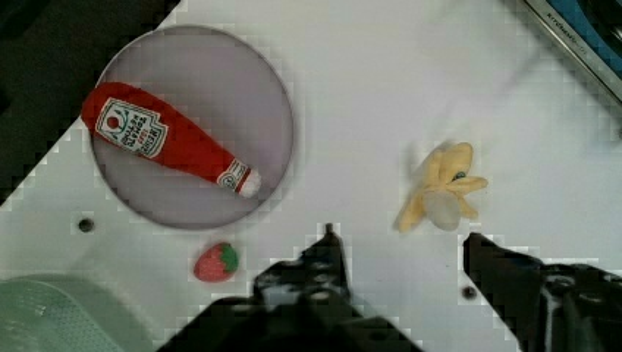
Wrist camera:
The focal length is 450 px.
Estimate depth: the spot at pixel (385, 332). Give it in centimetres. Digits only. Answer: 8.6
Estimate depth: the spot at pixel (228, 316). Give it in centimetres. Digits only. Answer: 9.9
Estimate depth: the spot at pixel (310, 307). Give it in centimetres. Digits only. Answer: 10.3
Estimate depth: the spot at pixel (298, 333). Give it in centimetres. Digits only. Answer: 10.1
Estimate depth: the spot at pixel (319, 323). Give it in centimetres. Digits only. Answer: 9.5
